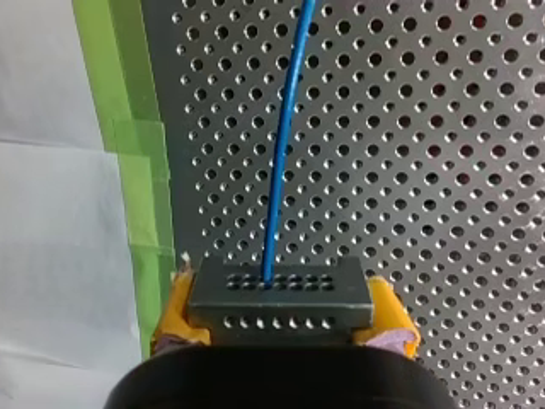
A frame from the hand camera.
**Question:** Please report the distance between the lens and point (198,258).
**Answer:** about 16.7 inches

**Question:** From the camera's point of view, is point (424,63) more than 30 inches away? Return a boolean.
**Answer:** false

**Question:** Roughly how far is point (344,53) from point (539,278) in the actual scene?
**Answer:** about 8.3 inches

